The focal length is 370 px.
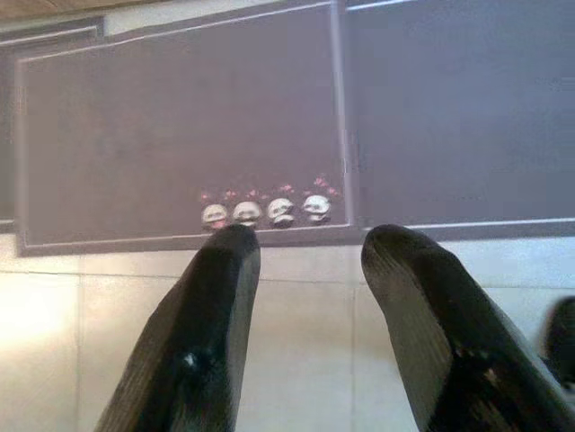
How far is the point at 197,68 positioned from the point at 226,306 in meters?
0.694

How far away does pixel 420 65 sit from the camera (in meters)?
0.590

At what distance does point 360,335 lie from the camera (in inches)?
24.02

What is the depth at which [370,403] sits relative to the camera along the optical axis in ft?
1.966

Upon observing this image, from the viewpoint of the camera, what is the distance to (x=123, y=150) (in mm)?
712

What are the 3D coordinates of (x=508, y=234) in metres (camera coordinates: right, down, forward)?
(0.340, 0.030, 0.570)

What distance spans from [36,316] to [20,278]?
0.089m

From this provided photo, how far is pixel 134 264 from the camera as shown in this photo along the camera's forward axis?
0.711m

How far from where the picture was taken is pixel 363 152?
1.986 ft

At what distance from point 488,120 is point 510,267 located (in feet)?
0.769

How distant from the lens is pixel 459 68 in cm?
58.0

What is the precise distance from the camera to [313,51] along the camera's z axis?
0.625m

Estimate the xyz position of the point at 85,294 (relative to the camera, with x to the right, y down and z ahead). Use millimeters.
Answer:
(-416, 161, 739)

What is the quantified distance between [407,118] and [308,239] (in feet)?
0.843

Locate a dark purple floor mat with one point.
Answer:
(181, 116)
